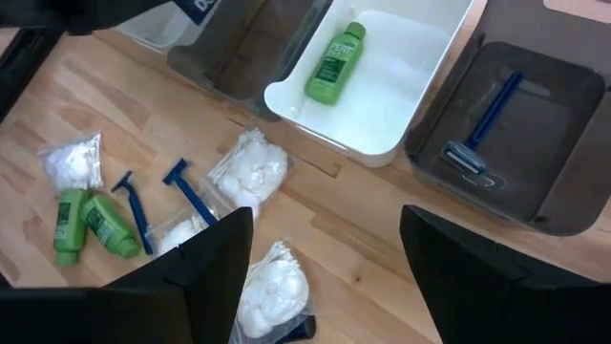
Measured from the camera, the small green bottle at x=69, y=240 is 404 millimeters away.
